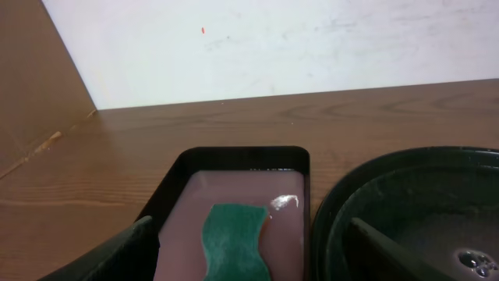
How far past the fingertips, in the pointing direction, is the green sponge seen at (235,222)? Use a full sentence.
Only counting the approach direction, the green sponge seen at (235,222) is forward of the fingertip plane by 13.3 centimeters.
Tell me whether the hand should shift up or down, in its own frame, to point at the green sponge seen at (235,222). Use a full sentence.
In the tool frame, pointing straight at the green sponge seen at (235,222) requires the gripper to move down.
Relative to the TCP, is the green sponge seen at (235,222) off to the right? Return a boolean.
False
